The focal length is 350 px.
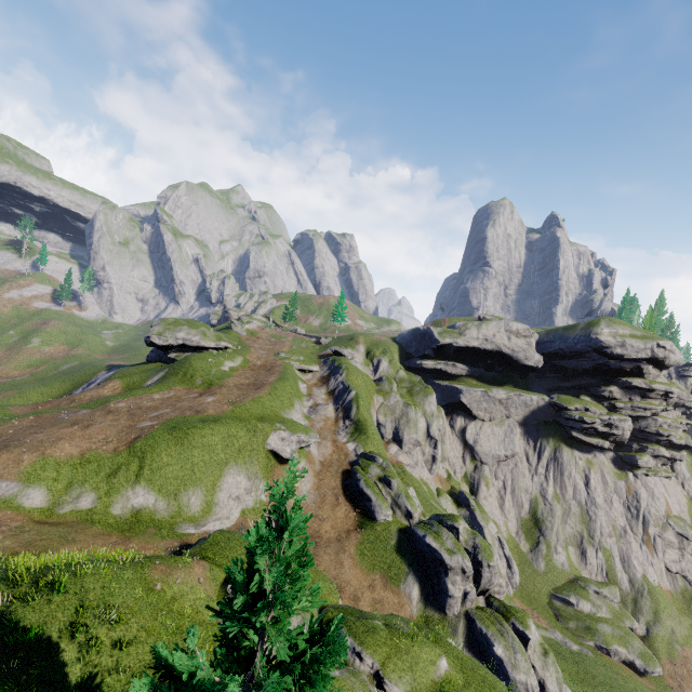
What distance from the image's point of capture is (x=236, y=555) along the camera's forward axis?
68.6ft

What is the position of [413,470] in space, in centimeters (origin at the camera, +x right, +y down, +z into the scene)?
(967, 1788, 4953)

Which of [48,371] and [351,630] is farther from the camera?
[48,371]

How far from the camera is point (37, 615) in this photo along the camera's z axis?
543 inches

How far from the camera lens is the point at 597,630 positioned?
42.8m

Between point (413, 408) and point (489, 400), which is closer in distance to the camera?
point (413, 408)

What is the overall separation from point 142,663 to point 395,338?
66.9 metres

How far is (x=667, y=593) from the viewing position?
50.9 m

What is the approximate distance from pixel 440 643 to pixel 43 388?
69981 millimetres

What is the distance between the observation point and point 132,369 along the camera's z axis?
5278 cm

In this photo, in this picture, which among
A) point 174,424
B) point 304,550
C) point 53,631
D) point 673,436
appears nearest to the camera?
point 304,550

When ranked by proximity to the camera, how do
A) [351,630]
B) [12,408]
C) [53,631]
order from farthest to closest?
[12,408] > [351,630] > [53,631]

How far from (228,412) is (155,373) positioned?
1820 cm

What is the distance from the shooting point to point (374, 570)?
94.1 feet

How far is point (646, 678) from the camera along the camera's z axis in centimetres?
4041

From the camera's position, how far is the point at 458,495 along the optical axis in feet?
167

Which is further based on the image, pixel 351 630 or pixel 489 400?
pixel 489 400

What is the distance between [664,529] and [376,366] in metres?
52.0

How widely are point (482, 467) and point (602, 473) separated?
67.7 feet

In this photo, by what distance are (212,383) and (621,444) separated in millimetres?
68784

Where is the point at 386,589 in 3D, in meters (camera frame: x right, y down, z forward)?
(3.24, 19.48, 27.64)

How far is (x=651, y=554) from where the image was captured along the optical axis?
52.6 meters

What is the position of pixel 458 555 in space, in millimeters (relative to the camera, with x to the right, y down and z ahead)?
(8868, 16421, 27156)
